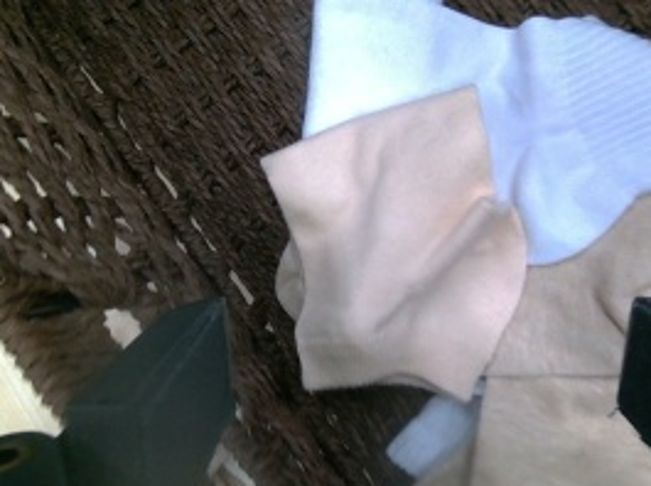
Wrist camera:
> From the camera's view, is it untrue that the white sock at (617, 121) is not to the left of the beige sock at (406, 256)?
no
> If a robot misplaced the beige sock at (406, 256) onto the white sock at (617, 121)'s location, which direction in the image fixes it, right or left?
left
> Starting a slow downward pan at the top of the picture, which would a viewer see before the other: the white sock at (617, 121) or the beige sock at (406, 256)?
the white sock
